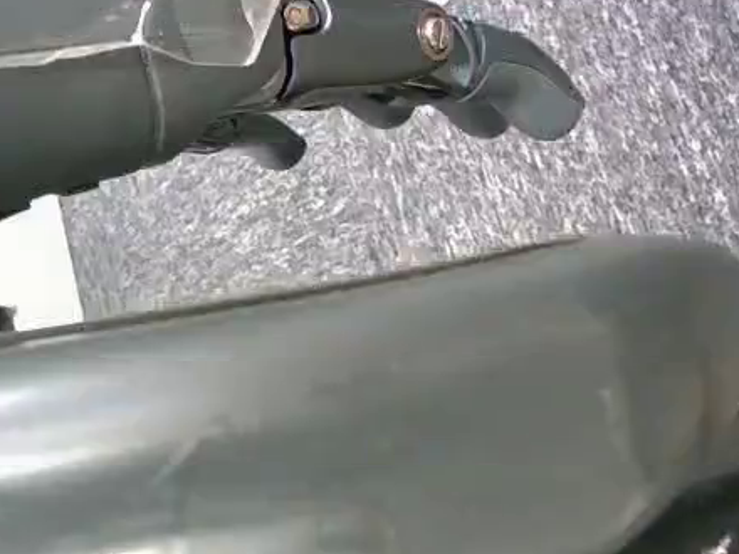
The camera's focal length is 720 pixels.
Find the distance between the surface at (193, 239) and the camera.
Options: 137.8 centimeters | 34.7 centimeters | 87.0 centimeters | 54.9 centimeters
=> 87.0 centimeters
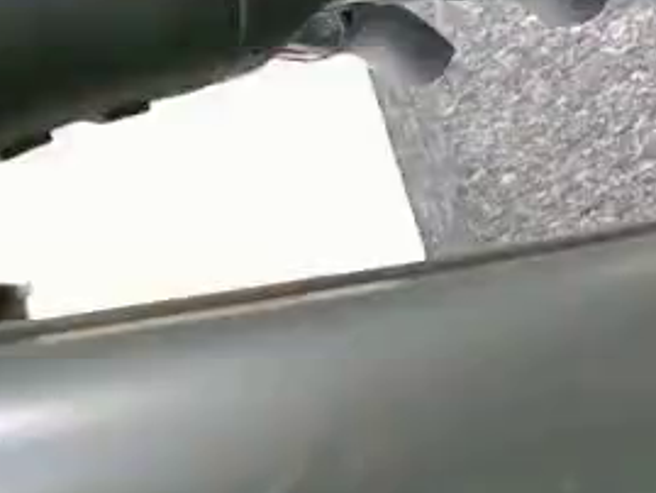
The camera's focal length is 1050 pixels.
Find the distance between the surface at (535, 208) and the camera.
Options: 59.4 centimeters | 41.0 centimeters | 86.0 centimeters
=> 86.0 centimeters
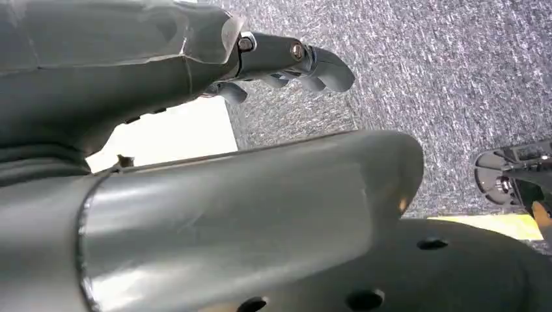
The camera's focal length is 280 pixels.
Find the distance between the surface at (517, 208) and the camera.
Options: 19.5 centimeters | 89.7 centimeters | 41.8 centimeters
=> 41.8 centimeters
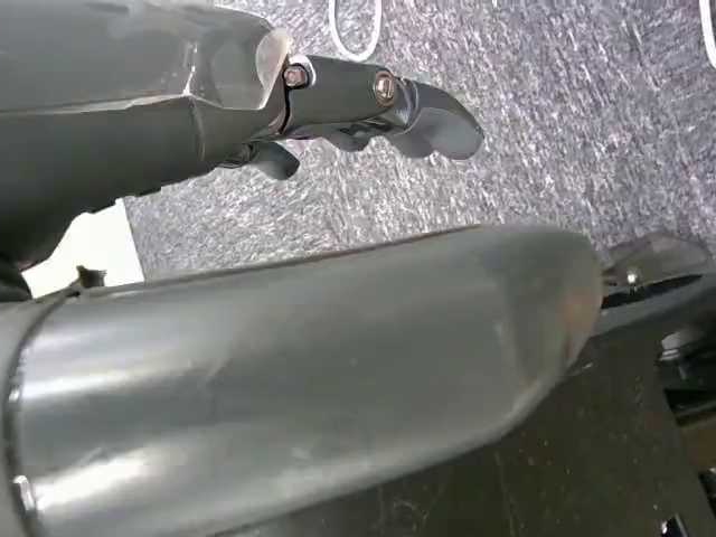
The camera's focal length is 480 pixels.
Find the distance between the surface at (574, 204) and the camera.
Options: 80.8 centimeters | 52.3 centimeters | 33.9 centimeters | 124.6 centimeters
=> 52.3 centimeters
